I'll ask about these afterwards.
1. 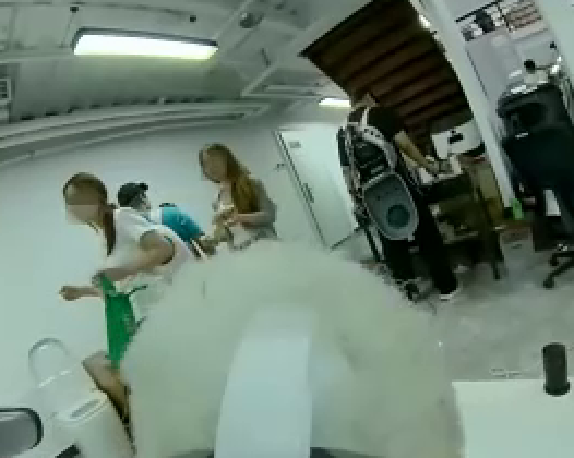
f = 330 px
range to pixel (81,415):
5 feet
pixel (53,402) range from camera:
6 feet
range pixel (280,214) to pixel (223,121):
5 feet
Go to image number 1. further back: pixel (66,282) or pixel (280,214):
pixel (280,214)
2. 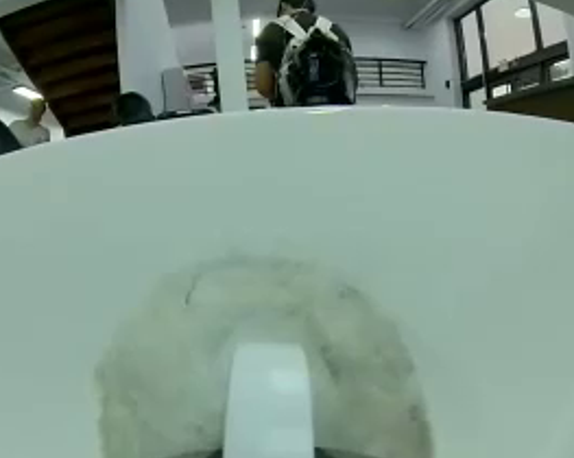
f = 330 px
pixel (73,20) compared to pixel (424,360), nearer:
pixel (424,360)
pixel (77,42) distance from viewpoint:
10 feet
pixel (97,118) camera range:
13 feet
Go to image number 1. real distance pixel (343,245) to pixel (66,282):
13 feet
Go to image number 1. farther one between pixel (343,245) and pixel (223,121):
pixel (343,245)
